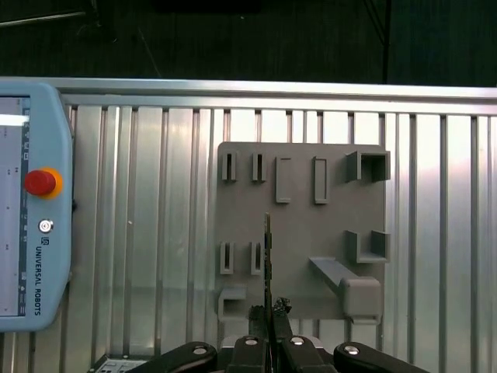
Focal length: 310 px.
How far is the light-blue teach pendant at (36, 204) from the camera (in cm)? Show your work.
Actual size: about 29.0 cm
Edges: (36, 81), (36, 330)
Apparent size = 330 - 81 = 249 px
Distance from the camera = focal length * actual size / apparent size = 310 * 29.0 / 249 = 36.1 cm
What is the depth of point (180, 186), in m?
0.388
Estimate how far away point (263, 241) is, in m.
0.375
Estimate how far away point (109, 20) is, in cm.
118.9
